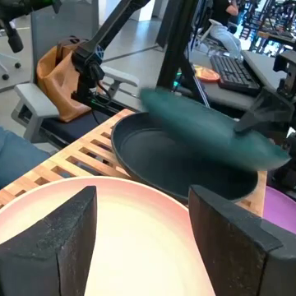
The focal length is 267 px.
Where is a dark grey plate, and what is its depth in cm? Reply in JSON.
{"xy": [176, 160], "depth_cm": 35.1}
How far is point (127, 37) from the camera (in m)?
3.624
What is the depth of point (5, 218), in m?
0.206
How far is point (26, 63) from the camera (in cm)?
246.2
